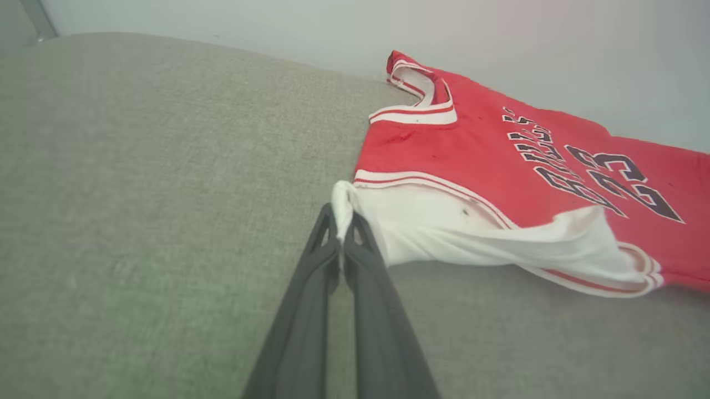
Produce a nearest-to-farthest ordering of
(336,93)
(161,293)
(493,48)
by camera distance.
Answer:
(161,293) → (336,93) → (493,48)

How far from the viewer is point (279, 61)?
293mm

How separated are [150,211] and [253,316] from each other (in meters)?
0.079

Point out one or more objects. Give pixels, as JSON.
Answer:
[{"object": "slanting grey strip", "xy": [36, 22]}]

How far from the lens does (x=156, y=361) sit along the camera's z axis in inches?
4.04

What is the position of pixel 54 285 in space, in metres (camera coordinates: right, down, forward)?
(-0.129, 0.042, 0.111)

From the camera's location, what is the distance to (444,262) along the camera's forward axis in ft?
0.517

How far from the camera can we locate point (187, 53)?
0.266m

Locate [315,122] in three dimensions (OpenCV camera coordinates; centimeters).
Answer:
(-3.0, -5.5, 22.2)

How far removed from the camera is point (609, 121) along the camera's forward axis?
1.663ft

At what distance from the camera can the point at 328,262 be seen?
7.3 cm

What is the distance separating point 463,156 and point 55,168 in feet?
0.863

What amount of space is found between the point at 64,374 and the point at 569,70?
0.644m

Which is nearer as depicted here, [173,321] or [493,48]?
[173,321]

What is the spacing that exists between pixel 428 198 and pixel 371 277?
0.111 metres

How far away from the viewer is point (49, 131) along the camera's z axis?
0.539ft

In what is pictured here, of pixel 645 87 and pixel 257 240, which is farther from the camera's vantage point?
pixel 645 87

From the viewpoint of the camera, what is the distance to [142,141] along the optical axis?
0.563ft
